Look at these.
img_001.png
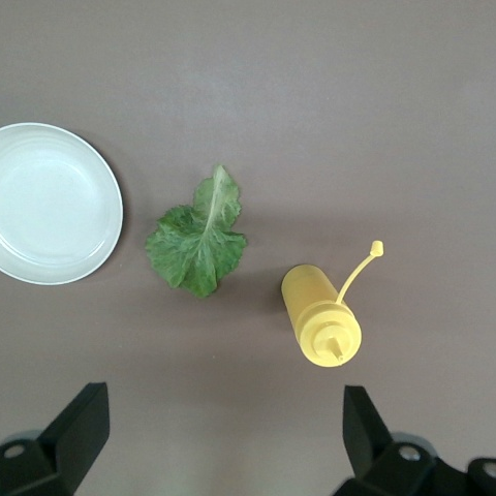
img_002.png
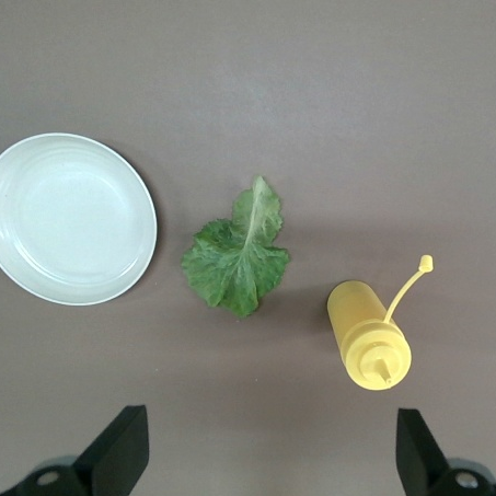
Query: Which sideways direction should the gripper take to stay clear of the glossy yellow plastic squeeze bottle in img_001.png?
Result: Left
